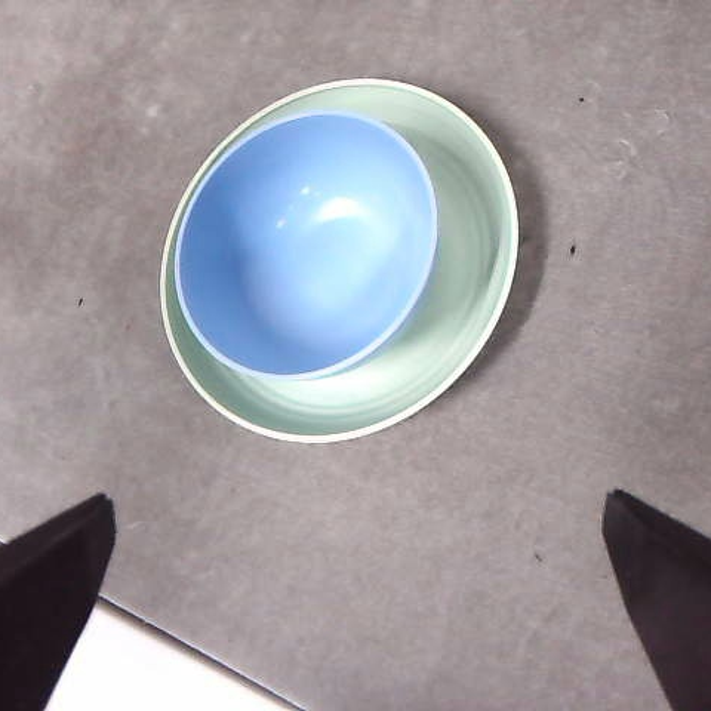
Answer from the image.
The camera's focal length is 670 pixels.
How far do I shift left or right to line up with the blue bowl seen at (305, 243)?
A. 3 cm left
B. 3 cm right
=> A
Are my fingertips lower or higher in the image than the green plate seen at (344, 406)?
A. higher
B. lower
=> B
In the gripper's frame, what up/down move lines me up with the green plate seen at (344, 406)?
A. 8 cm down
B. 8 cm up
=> A
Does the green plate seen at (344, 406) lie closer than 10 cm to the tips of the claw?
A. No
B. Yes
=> A
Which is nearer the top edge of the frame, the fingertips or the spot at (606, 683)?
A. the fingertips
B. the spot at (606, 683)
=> A
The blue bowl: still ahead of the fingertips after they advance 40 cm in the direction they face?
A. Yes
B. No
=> B
